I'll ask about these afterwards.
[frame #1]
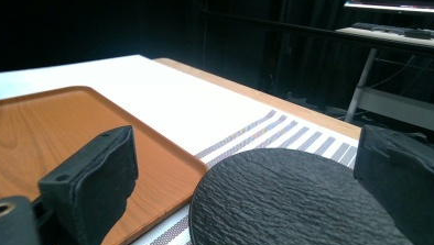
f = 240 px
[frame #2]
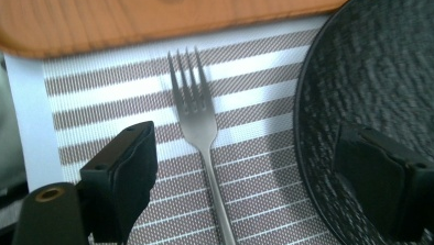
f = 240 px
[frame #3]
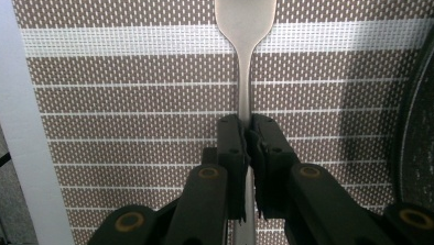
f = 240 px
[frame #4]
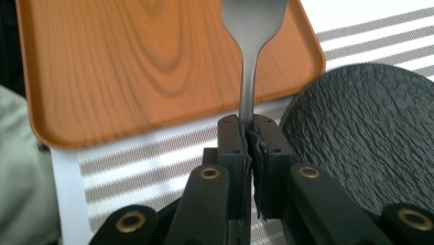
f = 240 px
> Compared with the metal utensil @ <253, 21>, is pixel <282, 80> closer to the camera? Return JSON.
{"value": false}
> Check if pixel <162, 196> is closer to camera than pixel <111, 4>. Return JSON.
{"value": true}
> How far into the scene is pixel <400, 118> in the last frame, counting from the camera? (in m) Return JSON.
{"value_m": 0.22}
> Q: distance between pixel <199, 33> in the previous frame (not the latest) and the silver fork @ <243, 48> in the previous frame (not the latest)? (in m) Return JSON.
{"value_m": 0.02}
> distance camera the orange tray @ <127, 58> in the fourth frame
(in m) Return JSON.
{"value_m": 0.23}
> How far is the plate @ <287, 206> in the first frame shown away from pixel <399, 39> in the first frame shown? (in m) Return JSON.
{"value_m": 1.08}
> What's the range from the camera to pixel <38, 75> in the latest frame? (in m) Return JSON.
{"value_m": 0.22}
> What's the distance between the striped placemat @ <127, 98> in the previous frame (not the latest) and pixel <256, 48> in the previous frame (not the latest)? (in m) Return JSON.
{"value_m": 0.06}
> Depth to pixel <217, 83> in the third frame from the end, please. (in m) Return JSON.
{"value_m": 0.17}
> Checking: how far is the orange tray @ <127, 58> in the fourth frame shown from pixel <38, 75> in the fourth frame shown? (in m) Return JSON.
{"value_m": 0.08}
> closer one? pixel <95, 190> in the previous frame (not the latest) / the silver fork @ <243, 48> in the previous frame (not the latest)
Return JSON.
{"value": "silver fork @ <243, 48> in the previous frame (not the latest)"}
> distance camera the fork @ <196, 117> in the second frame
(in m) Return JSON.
{"value_m": 0.16}
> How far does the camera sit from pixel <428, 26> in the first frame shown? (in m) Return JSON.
{"value_m": 1.34}
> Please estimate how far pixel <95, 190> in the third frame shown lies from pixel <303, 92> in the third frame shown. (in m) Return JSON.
{"value_m": 0.11}
